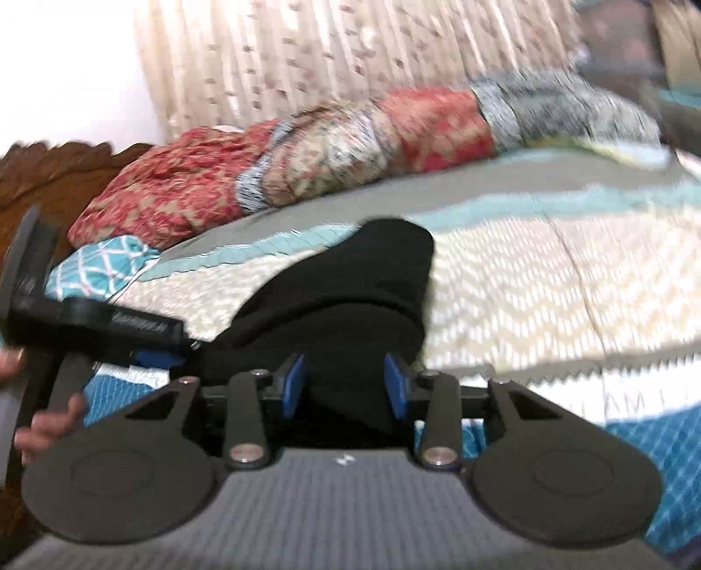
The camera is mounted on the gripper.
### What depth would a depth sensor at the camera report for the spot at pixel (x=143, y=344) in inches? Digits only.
6.8

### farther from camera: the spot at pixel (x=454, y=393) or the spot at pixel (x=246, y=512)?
spot at pixel (x=454, y=393)

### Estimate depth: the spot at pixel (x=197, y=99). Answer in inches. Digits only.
50.6

